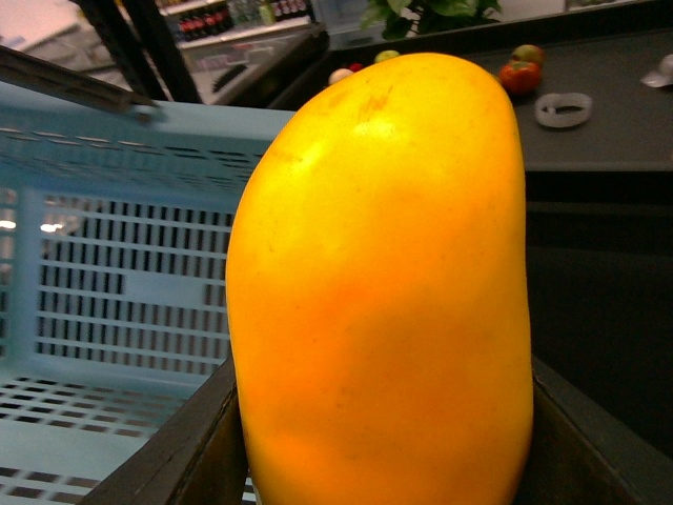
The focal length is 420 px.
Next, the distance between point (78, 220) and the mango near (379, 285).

46.9 cm

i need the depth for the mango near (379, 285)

6.1 cm

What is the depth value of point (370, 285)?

6.1 cm

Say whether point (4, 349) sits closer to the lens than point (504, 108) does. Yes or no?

No

